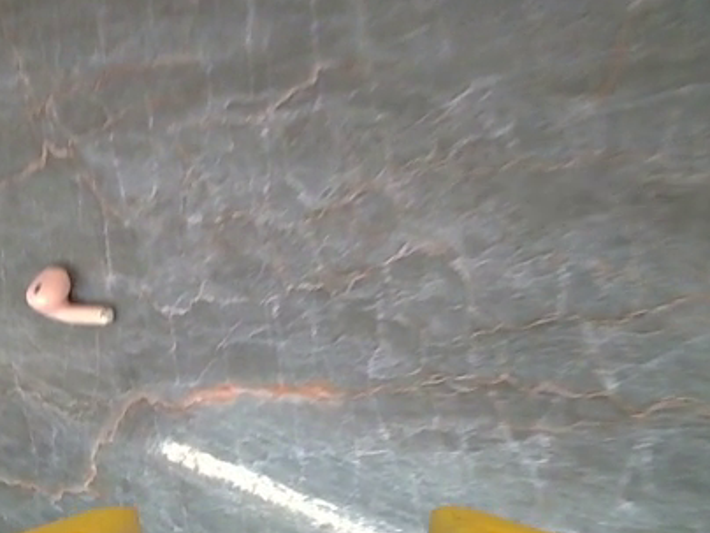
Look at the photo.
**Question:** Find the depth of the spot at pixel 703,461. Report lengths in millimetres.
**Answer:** 177 mm.

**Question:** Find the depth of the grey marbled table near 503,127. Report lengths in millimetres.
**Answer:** 188 mm.

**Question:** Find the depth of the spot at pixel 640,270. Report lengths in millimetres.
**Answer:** 179 mm.

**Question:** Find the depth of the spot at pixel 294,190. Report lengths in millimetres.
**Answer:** 208 mm.

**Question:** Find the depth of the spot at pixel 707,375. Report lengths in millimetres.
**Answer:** 176 mm.

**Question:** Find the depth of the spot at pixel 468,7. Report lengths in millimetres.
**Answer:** 190 mm.

